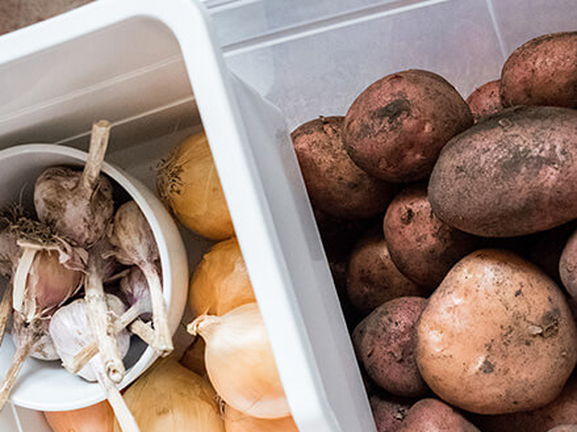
Please work out how wide the garlic stem near column 101, row 318 is.
Answer:
0.011 meters
